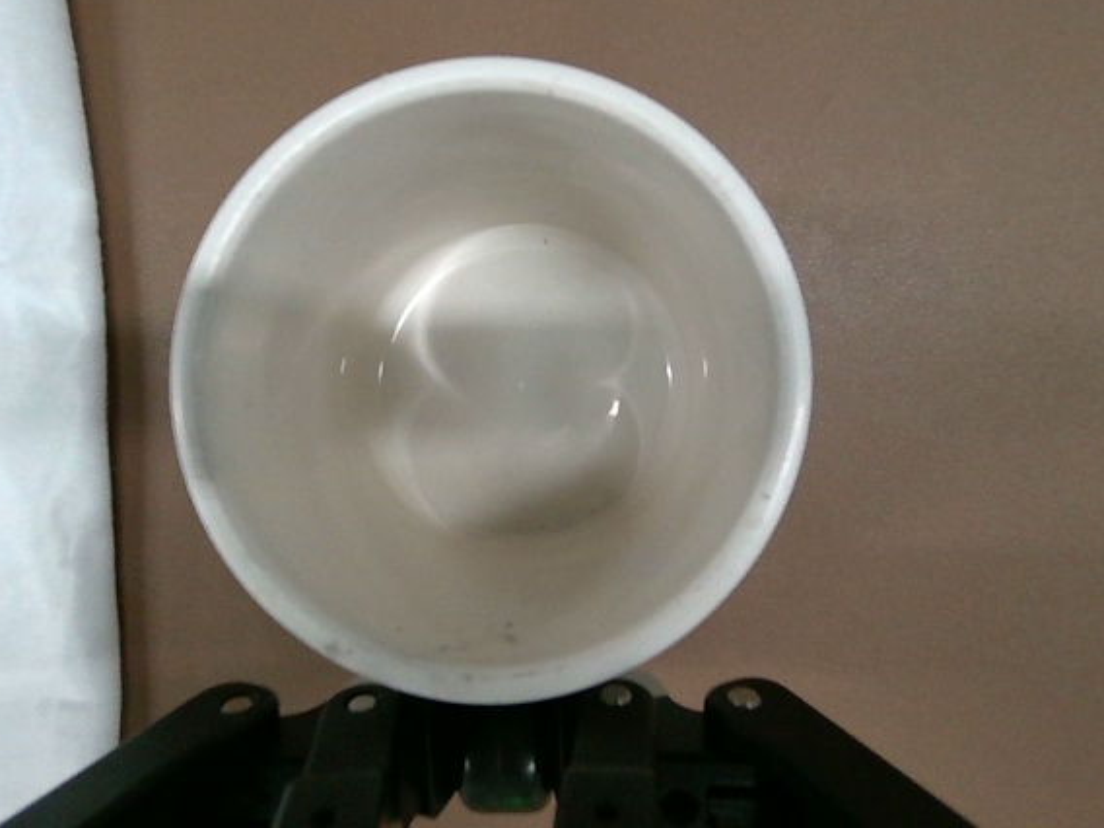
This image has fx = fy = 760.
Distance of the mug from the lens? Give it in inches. 7.6
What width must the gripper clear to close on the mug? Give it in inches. 3.4
